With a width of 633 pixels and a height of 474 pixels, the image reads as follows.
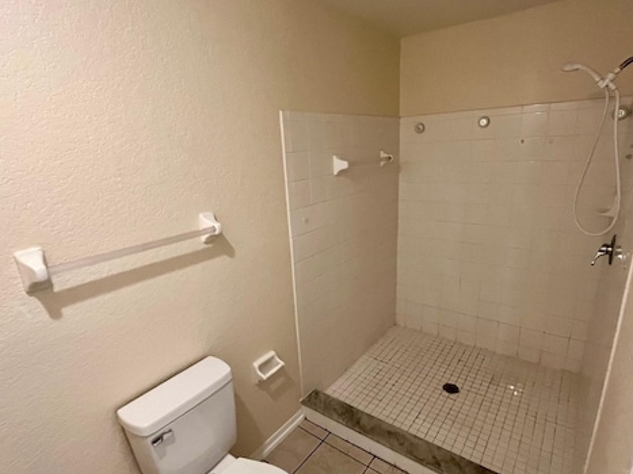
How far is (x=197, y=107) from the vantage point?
1248 millimetres

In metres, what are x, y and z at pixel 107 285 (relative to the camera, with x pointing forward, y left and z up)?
(1.06, 0.63, -0.15)

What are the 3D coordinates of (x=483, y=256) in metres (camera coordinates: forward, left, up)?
(2.29, -1.10, -0.14)

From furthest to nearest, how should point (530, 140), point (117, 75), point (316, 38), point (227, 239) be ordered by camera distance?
1. point (530, 140)
2. point (316, 38)
3. point (227, 239)
4. point (117, 75)

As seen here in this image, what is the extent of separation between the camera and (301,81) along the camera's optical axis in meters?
1.64

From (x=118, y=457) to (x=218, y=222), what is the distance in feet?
2.85

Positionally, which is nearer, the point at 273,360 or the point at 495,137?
the point at 273,360

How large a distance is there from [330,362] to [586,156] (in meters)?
1.82

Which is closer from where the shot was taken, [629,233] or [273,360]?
[629,233]

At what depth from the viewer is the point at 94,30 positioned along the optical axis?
38.8 inches

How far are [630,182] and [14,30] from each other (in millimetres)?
2015

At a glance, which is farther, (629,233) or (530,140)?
(530,140)

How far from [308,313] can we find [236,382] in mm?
524

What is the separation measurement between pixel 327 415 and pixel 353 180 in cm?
132

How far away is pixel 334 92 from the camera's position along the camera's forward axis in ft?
6.03

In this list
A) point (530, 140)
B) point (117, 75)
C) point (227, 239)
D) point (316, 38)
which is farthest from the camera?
point (530, 140)

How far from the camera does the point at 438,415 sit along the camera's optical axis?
184 centimetres

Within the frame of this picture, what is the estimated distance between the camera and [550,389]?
2.00 m

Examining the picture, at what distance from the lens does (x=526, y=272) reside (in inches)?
84.9

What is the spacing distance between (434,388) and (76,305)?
190 cm

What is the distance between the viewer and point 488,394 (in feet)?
6.52

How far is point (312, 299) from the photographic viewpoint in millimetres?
1898

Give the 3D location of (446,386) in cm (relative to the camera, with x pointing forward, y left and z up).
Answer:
(207, -79, -91)
